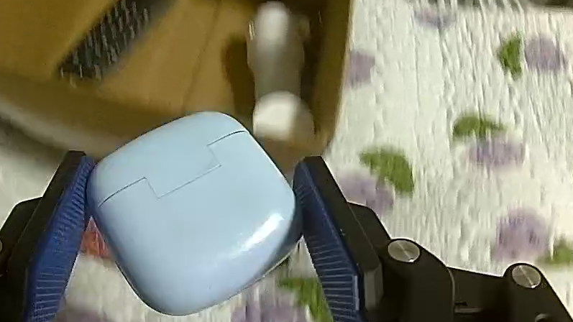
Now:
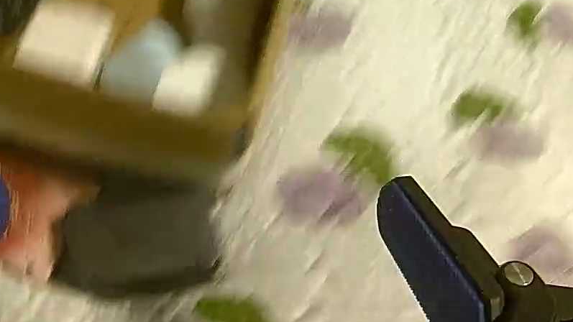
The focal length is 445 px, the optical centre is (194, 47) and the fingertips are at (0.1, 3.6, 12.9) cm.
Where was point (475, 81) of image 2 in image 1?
[471, 105]
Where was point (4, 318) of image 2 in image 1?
[129, 311]
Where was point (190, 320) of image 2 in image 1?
[275, 292]
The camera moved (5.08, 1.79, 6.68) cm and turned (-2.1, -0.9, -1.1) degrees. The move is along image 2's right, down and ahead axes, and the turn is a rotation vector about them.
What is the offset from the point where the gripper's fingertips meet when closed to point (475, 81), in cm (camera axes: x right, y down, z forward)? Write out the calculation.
Same point in image 1: (471, 105)
Lens distortion: too large to triangulate
Depth by eye ≈ 23.9 cm
Right of the camera ≈ 17.7 cm
Down from the camera ≈ 2.2 cm
Offset = (right, down, depth) − fingertips = (17.7, 2.2, 23.9) − (0.1, 3.6, 12.9) = (17.6, -1.4, 11.0) cm
Between the fingers? no
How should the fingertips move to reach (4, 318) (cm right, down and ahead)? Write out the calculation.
Same point in image 1: (129, 311)
Lens distortion: too large to triangulate
Depth by eye ≈ 16.5 cm
Right of the camera ≈ -8.9 cm
Down from the camera ≈ 12.6 cm
Offset = (right, down, depth) − fingertips = (-8.9, 12.6, 16.5) − (0.1, 3.6, 12.9) = (-9.0, 9.0, 3.6) cm
Between the fingers? no
